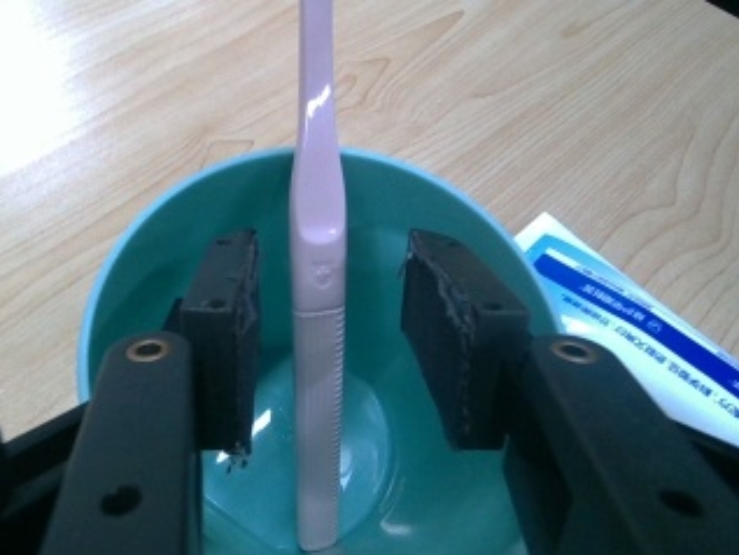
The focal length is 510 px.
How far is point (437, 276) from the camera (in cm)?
8.8
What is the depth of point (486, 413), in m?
0.078
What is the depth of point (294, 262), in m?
0.097
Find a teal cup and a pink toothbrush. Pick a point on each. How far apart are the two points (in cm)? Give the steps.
Teal cup: at (157, 246), depth ~ 10.2 cm
Pink toothbrush: at (315, 234), depth ~ 9.8 cm
Difference across the image ~ 3.2 cm
Depth difference = 10.2 - 9.8 = 0.4 cm
Distance = sqrt(difference across the image**2 + depth difference**2) = sqrt(3.2**2 + 0.4**2) = 3.2 cm
